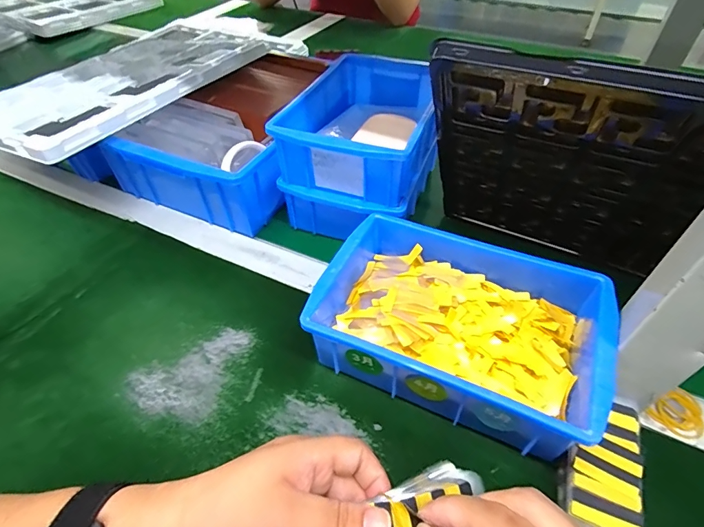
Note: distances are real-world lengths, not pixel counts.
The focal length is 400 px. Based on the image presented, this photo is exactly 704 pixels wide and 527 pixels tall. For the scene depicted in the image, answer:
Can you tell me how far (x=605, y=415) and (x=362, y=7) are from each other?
117.6cm

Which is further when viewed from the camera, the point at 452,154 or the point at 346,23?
the point at 346,23

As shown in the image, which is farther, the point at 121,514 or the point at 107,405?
the point at 107,405

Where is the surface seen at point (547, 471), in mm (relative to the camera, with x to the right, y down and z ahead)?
(129, 137, 266)

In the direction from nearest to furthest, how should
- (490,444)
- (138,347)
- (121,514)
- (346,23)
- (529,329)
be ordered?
(121,514)
(490,444)
(529,329)
(138,347)
(346,23)

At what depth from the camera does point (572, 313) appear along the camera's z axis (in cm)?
32.3

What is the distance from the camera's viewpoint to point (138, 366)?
1.074 feet

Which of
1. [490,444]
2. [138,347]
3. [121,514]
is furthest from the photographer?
[138,347]

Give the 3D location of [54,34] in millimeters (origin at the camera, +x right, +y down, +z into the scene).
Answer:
(-659, -508, 895)

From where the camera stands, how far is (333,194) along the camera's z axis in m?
0.385

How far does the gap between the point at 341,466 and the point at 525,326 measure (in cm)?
17.5

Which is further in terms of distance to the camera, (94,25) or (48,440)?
(94,25)

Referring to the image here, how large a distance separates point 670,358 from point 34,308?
49.5cm

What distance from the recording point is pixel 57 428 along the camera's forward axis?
0.953 feet

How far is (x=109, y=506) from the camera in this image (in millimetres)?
192

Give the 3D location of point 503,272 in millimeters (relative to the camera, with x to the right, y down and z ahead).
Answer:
(126, 7, 335)

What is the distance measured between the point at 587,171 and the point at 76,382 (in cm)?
42.0

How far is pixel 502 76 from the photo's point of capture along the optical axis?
23.9 cm

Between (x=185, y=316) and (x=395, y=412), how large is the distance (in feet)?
0.660

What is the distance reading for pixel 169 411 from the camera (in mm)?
300

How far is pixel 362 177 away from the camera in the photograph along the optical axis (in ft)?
1.174

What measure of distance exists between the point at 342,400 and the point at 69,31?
41.95 inches

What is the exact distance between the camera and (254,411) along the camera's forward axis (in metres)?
0.301
